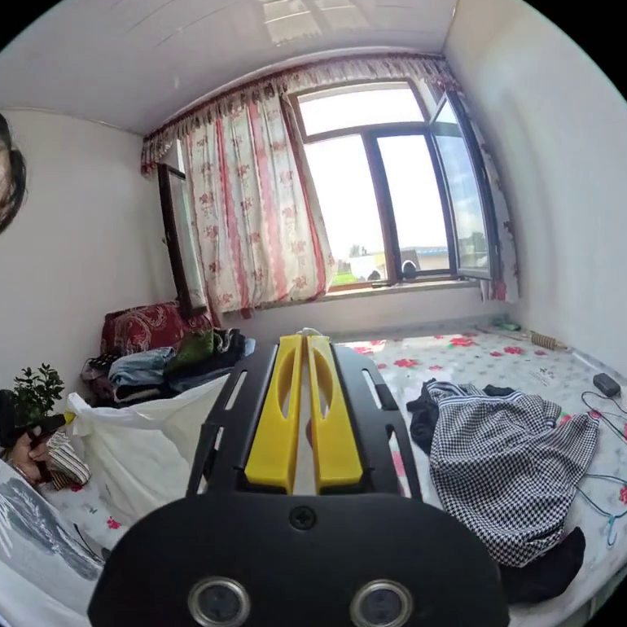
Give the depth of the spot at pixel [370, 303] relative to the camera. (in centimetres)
I'd estimate 163.1 centimetres.
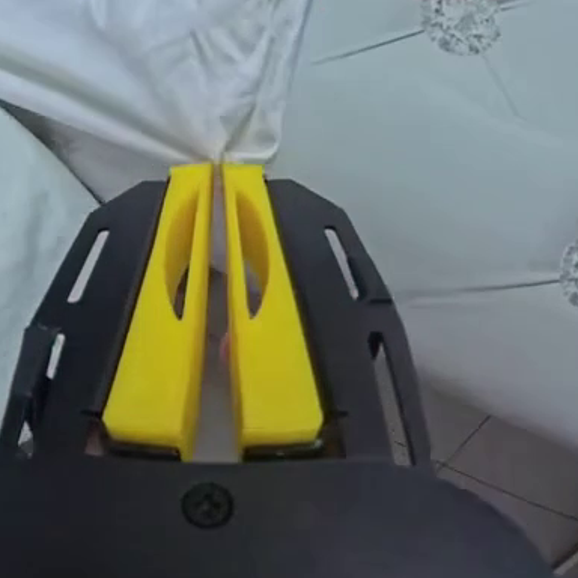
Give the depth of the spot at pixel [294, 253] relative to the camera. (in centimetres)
I'd estimate 8.9 centimetres.
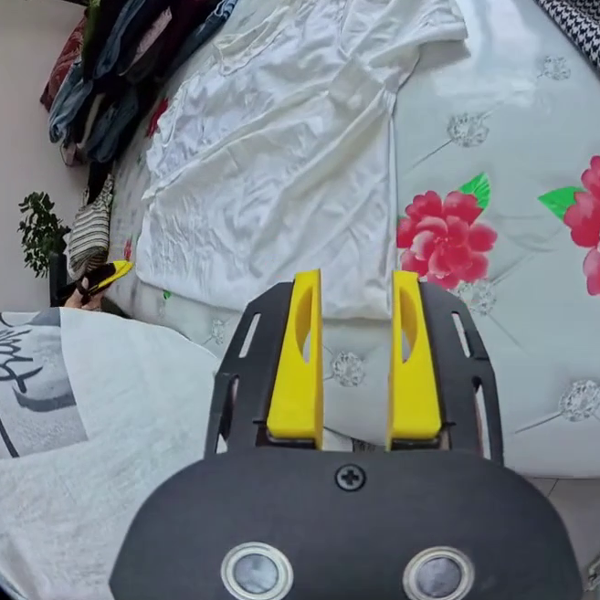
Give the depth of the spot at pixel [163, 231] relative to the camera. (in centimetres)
I'd estimate 39.1 centimetres.
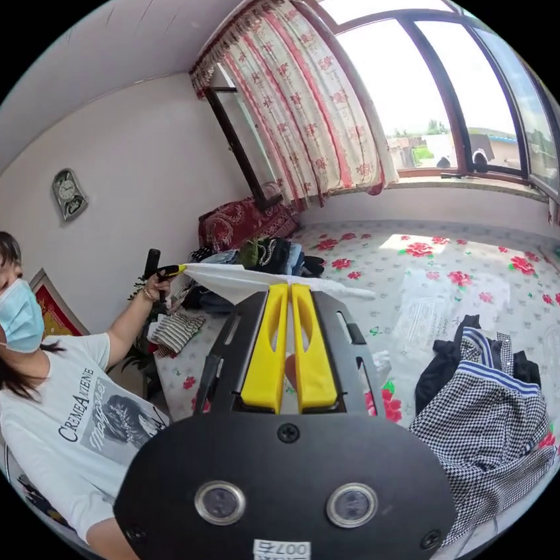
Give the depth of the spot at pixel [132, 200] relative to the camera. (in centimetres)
I'd estimate 124.0 centimetres.
